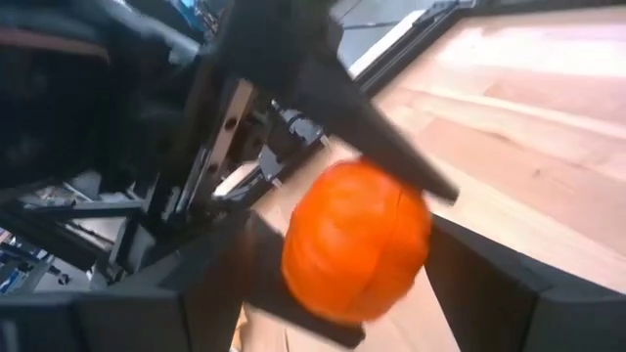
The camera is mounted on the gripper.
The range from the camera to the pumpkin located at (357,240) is 9.3 cm.
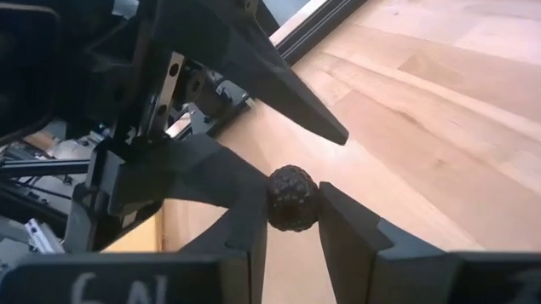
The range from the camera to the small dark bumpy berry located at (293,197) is 10.0 cm.
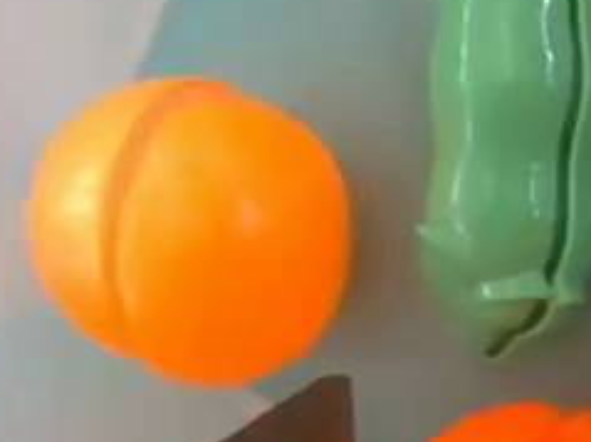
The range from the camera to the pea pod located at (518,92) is 12.5 cm.
